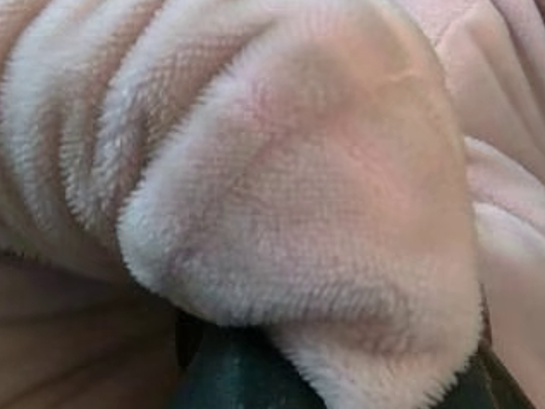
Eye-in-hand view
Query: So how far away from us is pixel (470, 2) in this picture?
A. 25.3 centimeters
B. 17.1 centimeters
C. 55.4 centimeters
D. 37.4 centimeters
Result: B
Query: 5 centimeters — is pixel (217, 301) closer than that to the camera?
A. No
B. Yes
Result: A
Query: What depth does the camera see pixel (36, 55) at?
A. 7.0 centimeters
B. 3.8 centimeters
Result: A
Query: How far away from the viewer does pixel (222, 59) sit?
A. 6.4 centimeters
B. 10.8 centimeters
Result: A
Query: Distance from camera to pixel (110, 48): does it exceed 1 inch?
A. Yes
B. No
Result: A
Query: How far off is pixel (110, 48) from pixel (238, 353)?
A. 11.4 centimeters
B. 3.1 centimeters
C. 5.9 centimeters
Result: B
